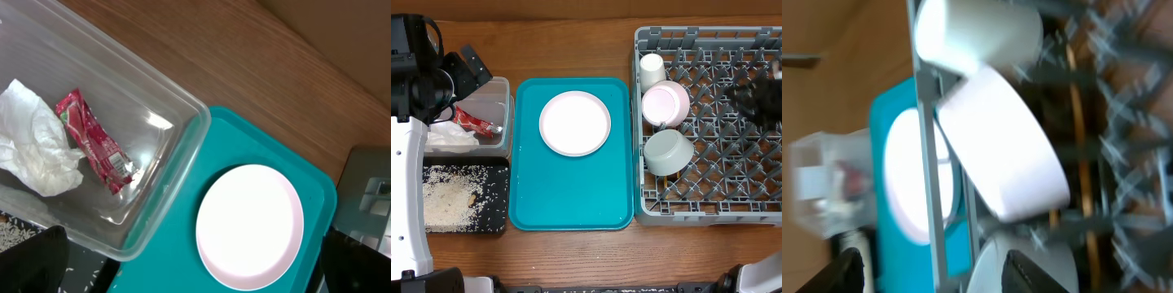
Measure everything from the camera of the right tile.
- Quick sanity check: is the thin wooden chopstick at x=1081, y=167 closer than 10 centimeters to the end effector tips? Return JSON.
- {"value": false}
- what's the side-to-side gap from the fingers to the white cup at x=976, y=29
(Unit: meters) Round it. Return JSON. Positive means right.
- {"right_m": 0.03}
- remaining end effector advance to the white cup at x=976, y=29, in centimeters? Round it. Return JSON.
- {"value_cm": 19}
